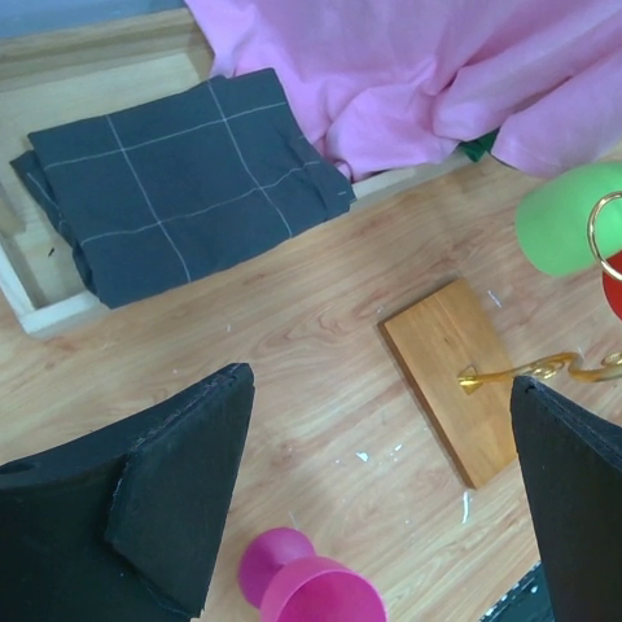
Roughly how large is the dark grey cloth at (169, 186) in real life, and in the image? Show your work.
Physical size ≈ 24.0 cm
Endpoints: (55, 227), (305, 138)
Apparent size = √((305 - 55)² + (227 - 138)²) = 265 px
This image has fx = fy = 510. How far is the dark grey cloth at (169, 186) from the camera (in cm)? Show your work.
Distance from the camera = focal length × physical size / apparent size = 510 × 24.0 / 265 = 46.2 cm
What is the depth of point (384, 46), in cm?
50.7
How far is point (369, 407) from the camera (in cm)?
54.6
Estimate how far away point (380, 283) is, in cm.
57.7
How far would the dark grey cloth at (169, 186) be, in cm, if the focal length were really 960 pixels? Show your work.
Distance from the camera = focal length × physical size / apparent size = 960 × 24.0 / 265 = 86.9 cm
